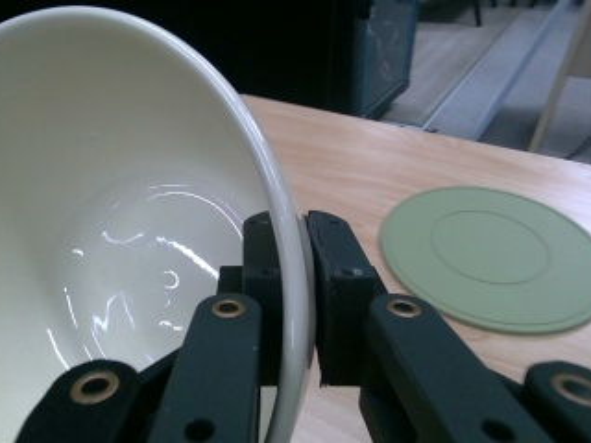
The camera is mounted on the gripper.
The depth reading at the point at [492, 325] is 10.7 in.
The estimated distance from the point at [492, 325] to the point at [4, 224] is 11.1 in.
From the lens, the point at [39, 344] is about 6.1 in away.
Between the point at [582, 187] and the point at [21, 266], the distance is 17.3 in.
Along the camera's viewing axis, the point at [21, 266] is 6.2 in out.
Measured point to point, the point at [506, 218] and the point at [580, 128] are 59.7 in apart.
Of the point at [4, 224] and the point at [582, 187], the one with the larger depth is the point at [582, 187].
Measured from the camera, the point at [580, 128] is 61.1 in away.
